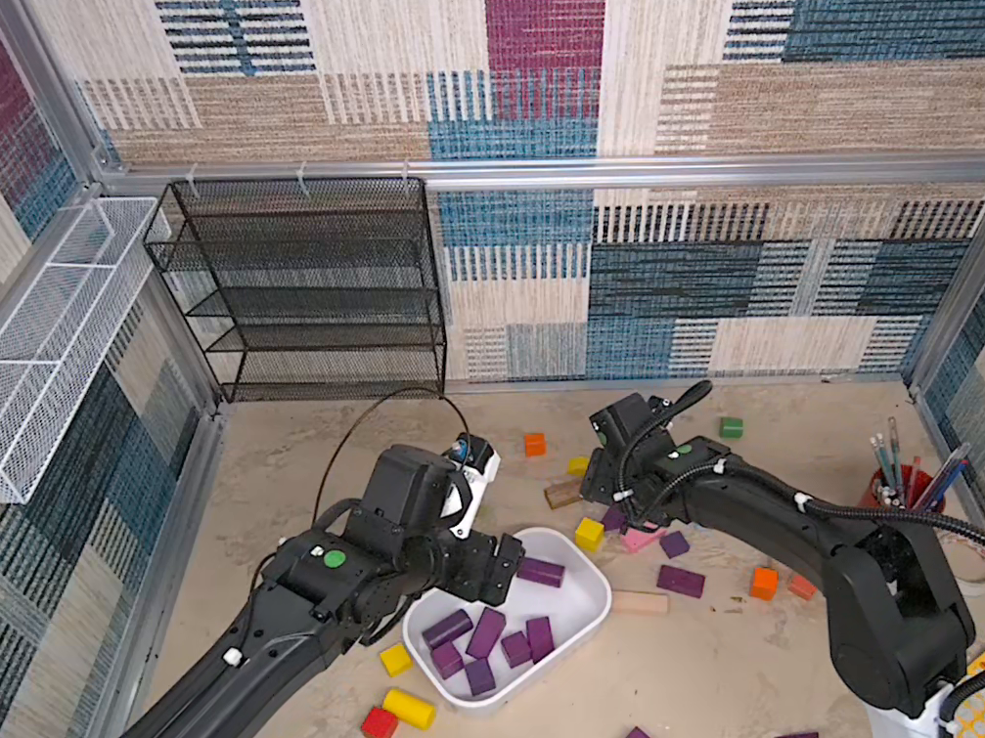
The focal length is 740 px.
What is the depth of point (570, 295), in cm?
114.5
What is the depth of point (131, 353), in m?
1.050
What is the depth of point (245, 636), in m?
0.489
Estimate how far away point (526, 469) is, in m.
1.122
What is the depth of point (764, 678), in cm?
91.3
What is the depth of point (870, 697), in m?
0.569
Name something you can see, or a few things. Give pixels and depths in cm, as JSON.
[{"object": "yellow cylinder block", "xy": [421, 714], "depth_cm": 87.2}, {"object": "black wire mesh shelf", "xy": [259, 266], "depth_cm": 108.0}, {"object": "red cube block", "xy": [380, 724], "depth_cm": 87.1}, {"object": "white wire mesh basket", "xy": [4, 425], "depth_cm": 72.6}, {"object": "small yellow cube block", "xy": [395, 663], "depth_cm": 91.3}]
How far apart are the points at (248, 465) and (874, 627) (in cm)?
91.6
